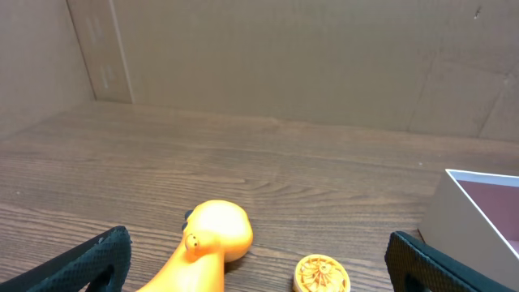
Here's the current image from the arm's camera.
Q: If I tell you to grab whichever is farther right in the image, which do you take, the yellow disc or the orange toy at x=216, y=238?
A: The yellow disc.
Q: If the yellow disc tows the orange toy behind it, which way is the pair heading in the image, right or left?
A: Right.
